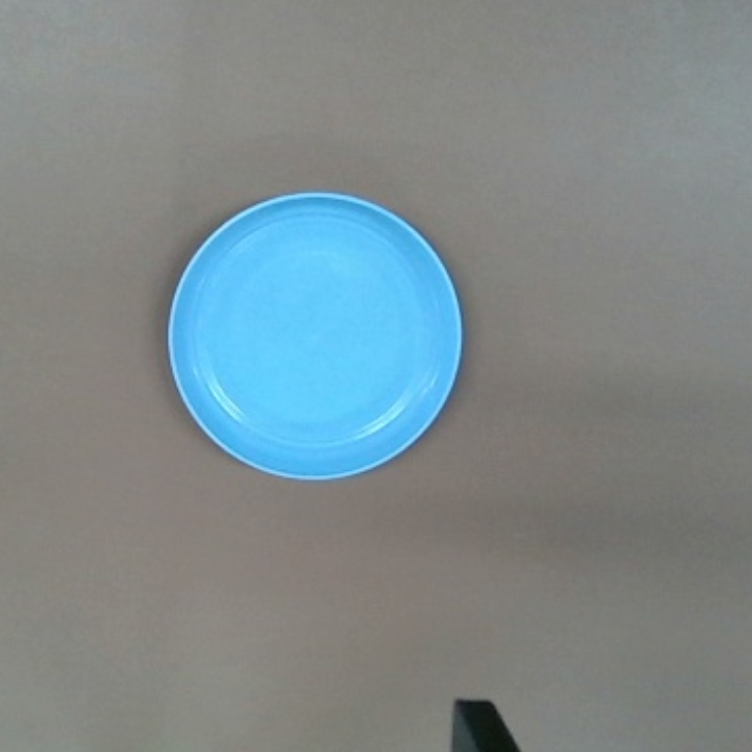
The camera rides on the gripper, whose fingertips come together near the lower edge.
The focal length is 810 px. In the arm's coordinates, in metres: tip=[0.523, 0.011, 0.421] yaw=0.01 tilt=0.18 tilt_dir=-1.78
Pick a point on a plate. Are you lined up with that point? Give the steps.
Plate: at (316, 316)
Going straight down, the gripper lands at: (279, 336)
Error right in the image: about 0.026 m
Error up in the image: about 0.014 m
Image right, in the arm's axes = (cos(yaw), sin(yaw)) = (cos(0.01), sin(0.01)) = (1.000, 0.010)
Image up, in the arm's axes = (-sin(yaw), cos(yaw)) = (-0.010, 1.000)
Move = error right * image right + error up * image up = 0.026 * (1.000, 0.010) + 0.014 * (-0.010, 1.000) = (0.026, 0.014) m
New position = tip + move = (0.523, 0.011) + (0.026, 0.014) = (0.549, 0.025) m
Distance to move = sqrt(0.026^2 + 0.014^2) = 0.030 m
Lined up (within 0.02 m)? 0.030 >= 0.02, so no
